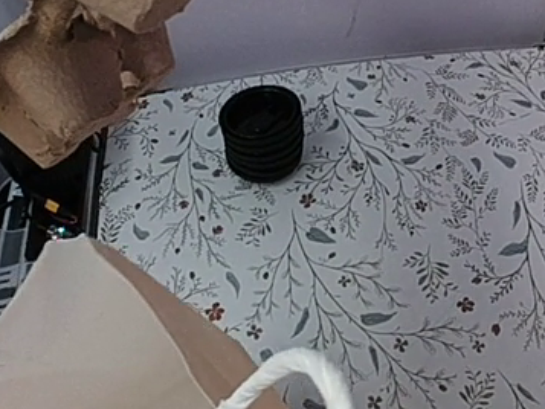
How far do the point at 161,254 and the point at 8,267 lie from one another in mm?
198

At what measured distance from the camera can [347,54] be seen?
0.79 m

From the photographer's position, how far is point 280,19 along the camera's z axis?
2.385 ft

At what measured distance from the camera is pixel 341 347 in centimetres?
47.3

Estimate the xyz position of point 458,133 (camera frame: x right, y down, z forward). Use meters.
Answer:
(0.233, -0.092, 0.623)

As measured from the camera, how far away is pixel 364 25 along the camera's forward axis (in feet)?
2.46

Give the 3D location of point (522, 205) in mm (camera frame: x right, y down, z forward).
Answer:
(284, -1, 546)

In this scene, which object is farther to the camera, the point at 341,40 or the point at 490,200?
the point at 341,40

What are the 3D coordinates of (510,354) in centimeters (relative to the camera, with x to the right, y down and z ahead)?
(22.5, 14.4, 44.5)

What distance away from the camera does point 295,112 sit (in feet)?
1.79

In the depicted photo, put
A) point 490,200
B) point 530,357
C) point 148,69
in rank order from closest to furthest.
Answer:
point 148,69 → point 530,357 → point 490,200

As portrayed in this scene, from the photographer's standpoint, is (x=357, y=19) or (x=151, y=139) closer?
(x=151, y=139)

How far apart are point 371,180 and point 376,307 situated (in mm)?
160

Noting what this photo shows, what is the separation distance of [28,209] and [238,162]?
278 millimetres

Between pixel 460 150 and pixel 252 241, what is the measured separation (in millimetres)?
276

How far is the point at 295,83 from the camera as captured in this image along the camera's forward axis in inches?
27.76

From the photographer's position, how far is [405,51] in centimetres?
79.2

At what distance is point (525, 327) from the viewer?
0.46m

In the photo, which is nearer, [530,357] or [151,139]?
[530,357]

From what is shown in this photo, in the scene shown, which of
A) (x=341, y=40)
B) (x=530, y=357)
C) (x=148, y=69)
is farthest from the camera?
(x=341, y=40)

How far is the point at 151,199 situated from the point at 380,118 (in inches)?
11.88

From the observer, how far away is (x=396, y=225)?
0.55m

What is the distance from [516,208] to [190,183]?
381mm
